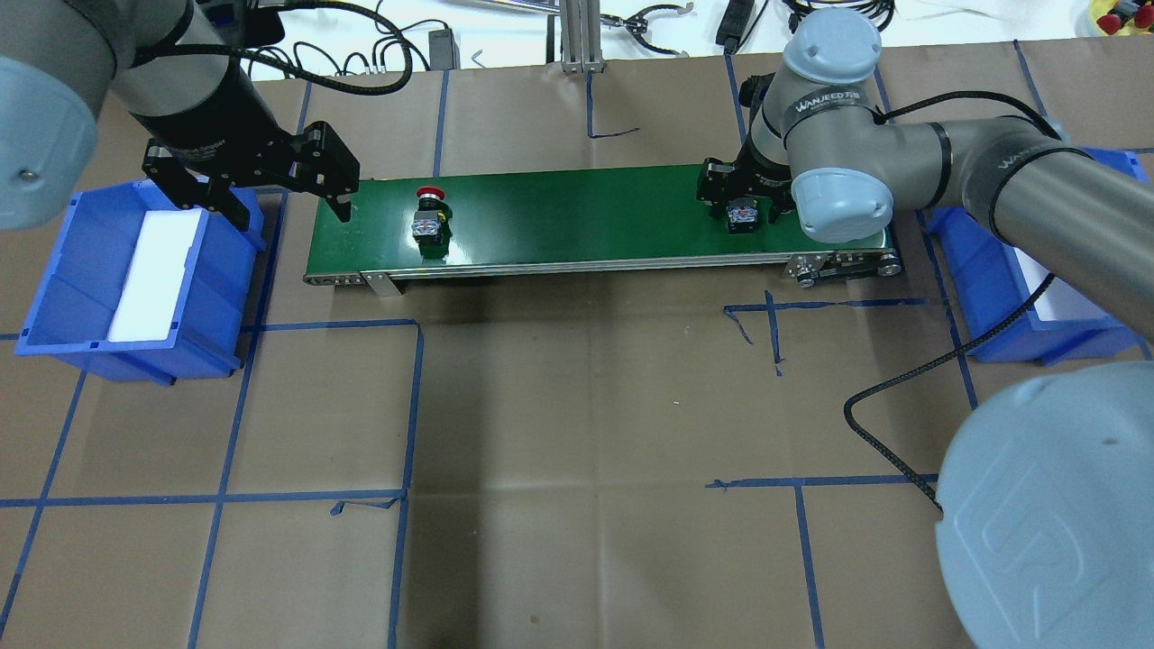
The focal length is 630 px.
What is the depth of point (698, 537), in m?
0.76
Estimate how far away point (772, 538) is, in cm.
75.1
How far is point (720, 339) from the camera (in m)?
0.86
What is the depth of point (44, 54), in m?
0.27
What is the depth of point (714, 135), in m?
1.00
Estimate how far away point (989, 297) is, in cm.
78.9
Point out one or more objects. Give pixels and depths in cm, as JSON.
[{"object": "black power adapter", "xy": [736, 16], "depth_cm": 120.9}, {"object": "aluminium frame post", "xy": [581, 19], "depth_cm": 97.2}]
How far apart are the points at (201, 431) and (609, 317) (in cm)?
57.2
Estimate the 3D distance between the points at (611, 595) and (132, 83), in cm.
65.8
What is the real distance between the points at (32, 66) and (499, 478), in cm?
62.8
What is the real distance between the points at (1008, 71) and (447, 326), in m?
0.99
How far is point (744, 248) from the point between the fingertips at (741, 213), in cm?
5.1
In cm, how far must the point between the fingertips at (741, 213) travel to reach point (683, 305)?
14.7
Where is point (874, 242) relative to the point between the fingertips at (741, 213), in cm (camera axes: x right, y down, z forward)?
17.0, 4.1, -1.9
